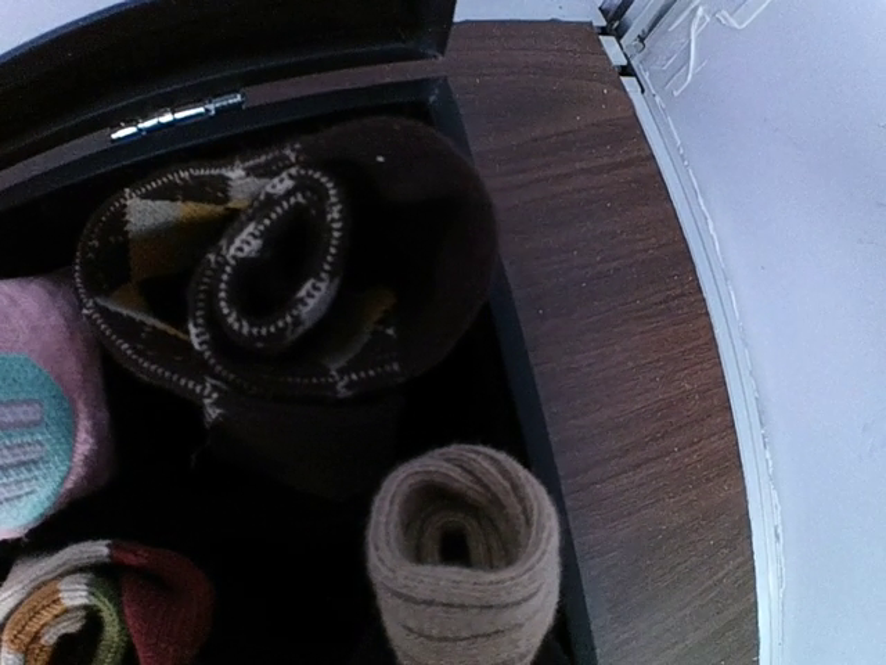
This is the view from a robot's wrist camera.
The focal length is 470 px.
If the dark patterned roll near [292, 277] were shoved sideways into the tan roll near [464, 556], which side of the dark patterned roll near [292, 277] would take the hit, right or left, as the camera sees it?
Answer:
right
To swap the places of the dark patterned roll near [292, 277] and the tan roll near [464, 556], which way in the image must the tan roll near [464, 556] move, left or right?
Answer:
left
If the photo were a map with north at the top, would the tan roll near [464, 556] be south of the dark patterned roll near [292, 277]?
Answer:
yes
